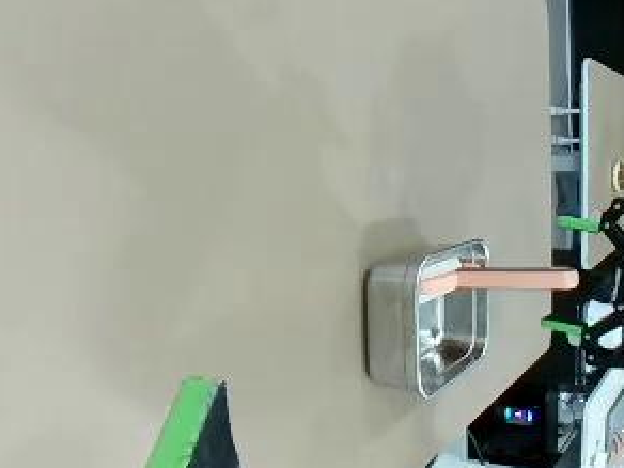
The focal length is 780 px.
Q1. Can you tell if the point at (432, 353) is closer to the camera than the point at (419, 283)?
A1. no

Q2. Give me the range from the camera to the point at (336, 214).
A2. 24.5 in

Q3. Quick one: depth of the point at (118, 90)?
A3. 16.3 in

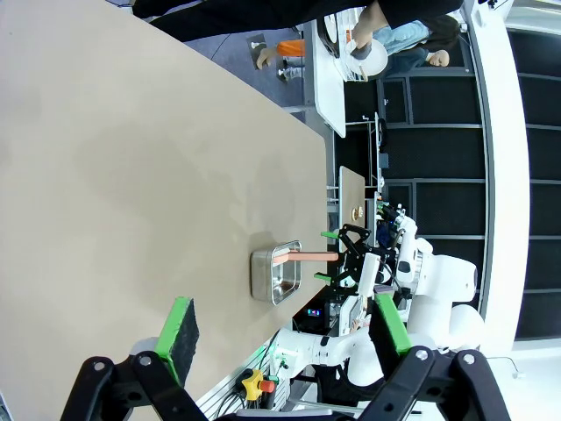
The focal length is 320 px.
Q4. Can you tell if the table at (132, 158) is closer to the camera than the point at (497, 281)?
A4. yes

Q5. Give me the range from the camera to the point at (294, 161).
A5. 35.9 in

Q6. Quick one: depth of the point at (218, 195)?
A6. 21.8 in

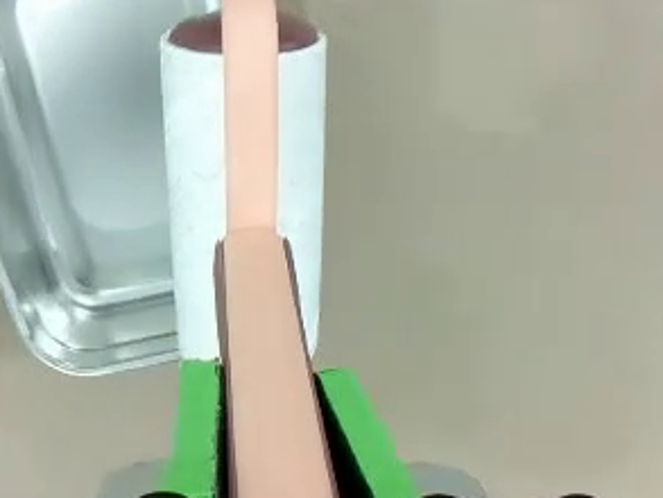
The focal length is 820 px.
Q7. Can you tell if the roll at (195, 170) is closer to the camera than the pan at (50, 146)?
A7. yes

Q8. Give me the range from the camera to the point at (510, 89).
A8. 15.3 in

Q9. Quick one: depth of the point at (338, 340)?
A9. 16.7 in

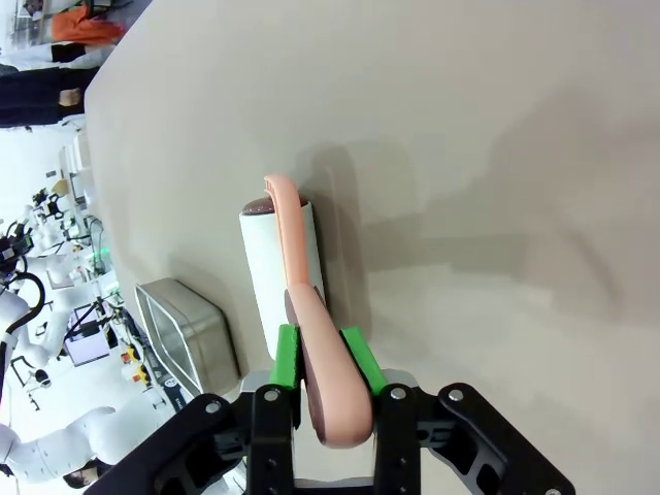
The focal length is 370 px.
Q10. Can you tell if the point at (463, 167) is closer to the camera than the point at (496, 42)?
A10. no

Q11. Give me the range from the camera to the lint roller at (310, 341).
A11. 5.4 in

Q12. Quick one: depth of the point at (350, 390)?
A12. 4.4 in

